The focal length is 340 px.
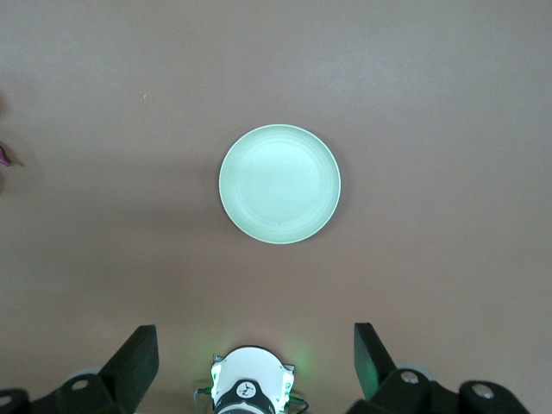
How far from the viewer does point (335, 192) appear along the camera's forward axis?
618 mm

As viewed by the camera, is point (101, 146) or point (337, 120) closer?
point (337, 120)

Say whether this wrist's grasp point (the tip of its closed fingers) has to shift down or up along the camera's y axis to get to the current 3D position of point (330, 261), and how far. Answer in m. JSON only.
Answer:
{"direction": "down", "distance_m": 0.048}

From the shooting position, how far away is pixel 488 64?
21.88 inches

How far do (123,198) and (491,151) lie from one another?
2.302ft

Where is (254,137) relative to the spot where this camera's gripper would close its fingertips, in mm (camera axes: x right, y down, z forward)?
(-31, -188, 443)

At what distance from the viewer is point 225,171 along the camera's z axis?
2.038ft

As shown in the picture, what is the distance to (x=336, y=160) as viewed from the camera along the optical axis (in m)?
0.619

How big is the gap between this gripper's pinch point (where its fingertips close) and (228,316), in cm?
59.7

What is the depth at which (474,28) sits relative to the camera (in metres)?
0.543

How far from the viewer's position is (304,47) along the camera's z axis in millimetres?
569

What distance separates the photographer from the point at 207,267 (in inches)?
27.46

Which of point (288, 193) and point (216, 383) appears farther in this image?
point (216, 383)

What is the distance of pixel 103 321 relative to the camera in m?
0.753

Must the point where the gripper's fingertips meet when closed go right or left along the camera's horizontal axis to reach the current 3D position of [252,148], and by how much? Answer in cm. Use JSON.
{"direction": "left", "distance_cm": 3.7}

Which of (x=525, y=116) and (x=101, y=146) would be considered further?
(x=101, y=146)

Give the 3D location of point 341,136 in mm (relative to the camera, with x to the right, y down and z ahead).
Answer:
(114, -130, 607)

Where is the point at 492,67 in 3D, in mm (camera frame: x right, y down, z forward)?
(361, -237, 557)

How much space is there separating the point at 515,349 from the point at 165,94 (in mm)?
877

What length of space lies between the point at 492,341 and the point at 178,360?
69.1 cm

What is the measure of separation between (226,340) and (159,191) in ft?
1.178

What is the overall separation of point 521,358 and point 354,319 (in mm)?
367

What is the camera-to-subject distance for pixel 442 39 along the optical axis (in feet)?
1.807

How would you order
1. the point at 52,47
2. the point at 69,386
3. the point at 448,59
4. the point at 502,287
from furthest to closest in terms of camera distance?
the point at 502,287, the point at 52,47, the point at 448,59, the point at 69,386

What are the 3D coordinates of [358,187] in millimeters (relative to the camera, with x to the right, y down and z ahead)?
(151, -39, 630)

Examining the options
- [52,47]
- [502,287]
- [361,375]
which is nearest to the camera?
[361,375]

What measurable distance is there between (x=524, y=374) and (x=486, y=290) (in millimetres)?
230
